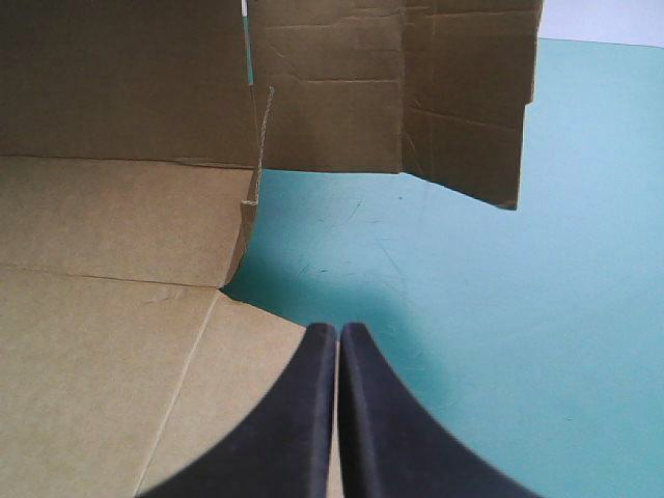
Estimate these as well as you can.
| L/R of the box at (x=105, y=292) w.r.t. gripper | Left |
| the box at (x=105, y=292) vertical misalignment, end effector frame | 4 in down |
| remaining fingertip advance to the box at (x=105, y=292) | 8 in |
